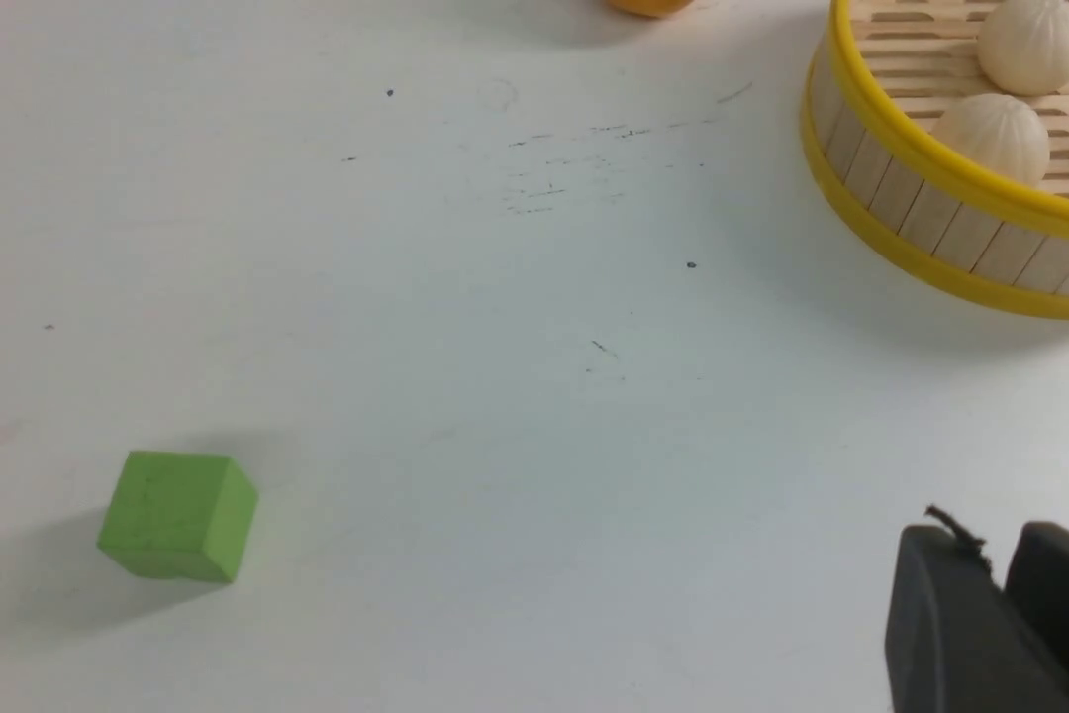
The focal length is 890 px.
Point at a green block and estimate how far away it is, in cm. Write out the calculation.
Pixel: (181, 514)
Edges: (172, 579), (183, 453)
Span in the image = √((183 - 172)² + (579 - 453)²) = 126 px
True span ≈ 4.3 cm
Distance = focal length × true span / span in the image = 890 × 4.3 / 126 = 30.4 cm
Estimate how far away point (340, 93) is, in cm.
44.1
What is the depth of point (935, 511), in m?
0.339
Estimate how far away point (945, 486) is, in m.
0.356
